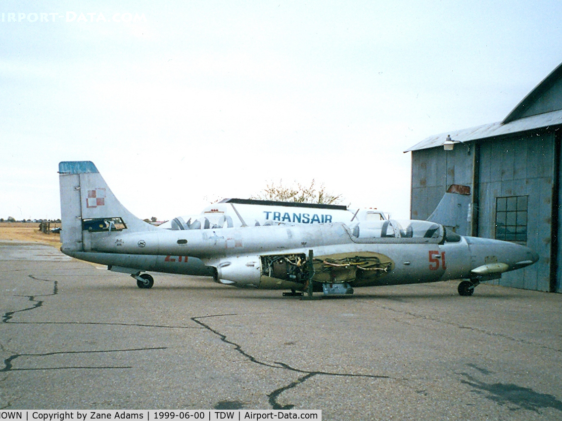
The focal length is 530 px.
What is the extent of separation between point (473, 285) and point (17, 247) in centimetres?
3463

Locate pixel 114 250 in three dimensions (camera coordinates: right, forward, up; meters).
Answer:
(-4.41, 14.21, -1.06)

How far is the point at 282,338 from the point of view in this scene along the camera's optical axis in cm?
745

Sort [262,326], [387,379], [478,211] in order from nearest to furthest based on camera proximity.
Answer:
[387,379] → [262,326] → [478,211]

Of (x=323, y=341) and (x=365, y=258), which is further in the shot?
(x=365, y=258)

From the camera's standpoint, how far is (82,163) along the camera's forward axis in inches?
576

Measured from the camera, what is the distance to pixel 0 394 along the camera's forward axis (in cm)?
471

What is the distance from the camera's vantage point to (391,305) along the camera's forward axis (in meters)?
12.0

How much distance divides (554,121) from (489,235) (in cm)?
463

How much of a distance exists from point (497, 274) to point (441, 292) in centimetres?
196

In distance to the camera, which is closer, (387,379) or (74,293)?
(387,379)

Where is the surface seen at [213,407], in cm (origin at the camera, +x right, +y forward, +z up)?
(-56, 444, -164)

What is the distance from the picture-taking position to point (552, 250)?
15.8 m

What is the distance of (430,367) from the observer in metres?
5.89

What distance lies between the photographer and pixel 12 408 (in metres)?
4.35

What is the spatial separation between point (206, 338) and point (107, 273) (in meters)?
15.4

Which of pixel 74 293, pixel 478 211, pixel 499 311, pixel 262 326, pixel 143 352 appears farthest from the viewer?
pixel 478 211

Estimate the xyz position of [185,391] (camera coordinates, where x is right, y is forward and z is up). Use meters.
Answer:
(-0.87, 4.84, -1.64)

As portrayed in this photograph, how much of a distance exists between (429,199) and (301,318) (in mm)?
13675

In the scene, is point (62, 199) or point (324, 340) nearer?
point (324, 340)

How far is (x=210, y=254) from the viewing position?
13.9m

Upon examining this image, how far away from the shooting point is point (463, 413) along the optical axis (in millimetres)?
4389

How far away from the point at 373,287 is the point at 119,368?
11761 millimetres
